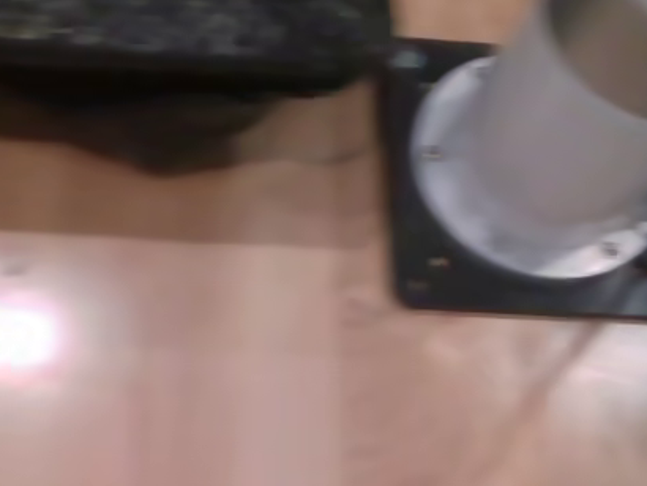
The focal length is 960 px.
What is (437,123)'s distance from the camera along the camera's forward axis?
0.47 m

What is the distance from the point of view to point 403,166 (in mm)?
462

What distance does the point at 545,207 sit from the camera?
15.57 inches

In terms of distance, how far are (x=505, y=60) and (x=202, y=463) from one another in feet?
0.66

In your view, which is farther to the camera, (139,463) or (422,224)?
(422,224)

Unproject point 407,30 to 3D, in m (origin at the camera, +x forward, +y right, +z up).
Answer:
(0.507, 0.043, 0.109)

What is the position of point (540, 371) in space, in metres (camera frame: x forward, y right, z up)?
(0.438, 0.097, -0.058)

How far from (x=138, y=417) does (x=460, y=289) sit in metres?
0.16

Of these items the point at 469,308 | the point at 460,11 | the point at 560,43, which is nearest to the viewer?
the point at 560,43

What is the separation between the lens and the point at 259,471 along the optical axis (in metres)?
0.39

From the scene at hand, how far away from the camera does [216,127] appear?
1.395ft

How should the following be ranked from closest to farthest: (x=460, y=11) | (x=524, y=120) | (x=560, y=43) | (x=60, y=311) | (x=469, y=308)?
(x=560, y=43), (x=524, y=120), (x=60, y=311), (x=469, y=308), (x=460, y=11)

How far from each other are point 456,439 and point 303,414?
67mm

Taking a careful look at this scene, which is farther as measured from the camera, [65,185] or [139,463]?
[65,185]

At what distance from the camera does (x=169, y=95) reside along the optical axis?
0.40 meters

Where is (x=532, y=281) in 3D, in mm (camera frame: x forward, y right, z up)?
(435, 93, -17)

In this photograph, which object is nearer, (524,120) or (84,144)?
(524,120)

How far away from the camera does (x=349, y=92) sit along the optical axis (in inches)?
19.08

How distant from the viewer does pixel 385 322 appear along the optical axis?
43.4 centimetres

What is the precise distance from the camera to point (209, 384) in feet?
1.33

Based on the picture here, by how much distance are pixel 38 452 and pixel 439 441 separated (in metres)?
0.17

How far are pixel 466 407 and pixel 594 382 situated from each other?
0.204 feet

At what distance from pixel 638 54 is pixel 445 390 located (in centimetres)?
17.1
